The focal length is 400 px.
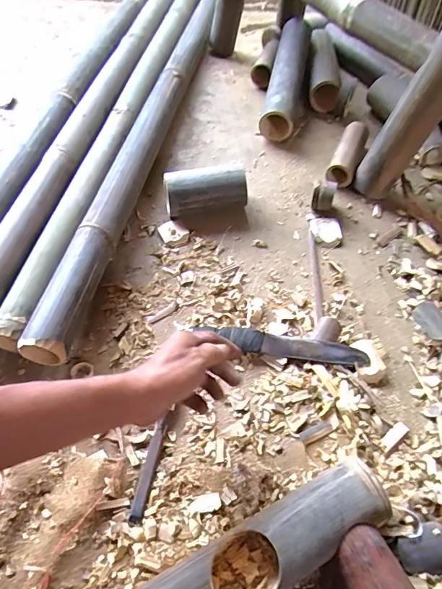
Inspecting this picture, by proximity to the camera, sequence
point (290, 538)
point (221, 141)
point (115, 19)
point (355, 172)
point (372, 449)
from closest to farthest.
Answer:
point (290, 538) < point (372, 449) < point (355, 172) < point (221, 141) < point (115, 19)

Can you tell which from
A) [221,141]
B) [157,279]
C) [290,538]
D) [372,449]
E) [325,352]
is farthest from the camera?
[221,141]

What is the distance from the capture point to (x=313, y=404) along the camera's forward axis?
55.7cm

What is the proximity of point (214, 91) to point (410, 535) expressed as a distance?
0.943m

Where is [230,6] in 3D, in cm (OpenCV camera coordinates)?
(2.1, -67.2, 93.9)

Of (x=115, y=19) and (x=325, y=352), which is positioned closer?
(x=325, y=352)

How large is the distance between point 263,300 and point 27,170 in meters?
0.464

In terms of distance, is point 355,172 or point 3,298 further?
point 355,172

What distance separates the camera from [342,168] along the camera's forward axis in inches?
29.81

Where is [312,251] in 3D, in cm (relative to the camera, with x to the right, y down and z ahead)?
(15.9, -7.5, 70.3)

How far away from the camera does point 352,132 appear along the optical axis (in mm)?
797

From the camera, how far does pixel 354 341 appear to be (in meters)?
0.612

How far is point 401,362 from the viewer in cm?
59.8

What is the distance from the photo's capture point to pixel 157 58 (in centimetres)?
95.4

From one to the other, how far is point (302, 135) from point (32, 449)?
796 mm

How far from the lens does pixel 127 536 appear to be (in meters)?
0.463

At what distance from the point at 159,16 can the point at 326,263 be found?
82.5cm

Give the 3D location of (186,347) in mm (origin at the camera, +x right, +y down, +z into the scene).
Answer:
(-36, 55, 418)

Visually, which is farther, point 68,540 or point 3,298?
point 3,298

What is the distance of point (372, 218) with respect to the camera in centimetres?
74.9

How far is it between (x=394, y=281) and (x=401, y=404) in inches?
8.31

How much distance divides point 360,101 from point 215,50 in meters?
0.388

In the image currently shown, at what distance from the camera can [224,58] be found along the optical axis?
103.0cm
